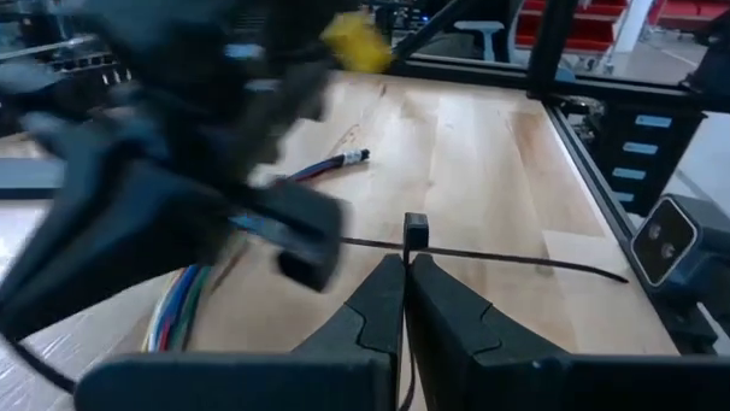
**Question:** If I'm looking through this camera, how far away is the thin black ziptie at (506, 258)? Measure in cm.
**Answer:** Approx. 25.5 cm

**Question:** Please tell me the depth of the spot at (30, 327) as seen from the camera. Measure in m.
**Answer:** Approx. 0.141 m

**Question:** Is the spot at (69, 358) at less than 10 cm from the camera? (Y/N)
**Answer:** N

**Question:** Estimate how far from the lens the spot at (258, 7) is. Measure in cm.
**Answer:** Approx. 14.9 cm

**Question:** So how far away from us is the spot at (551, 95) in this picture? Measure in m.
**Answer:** Approx. 0.571 m

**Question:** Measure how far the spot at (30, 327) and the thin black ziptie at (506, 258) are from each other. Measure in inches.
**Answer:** Approx. 9.6 in

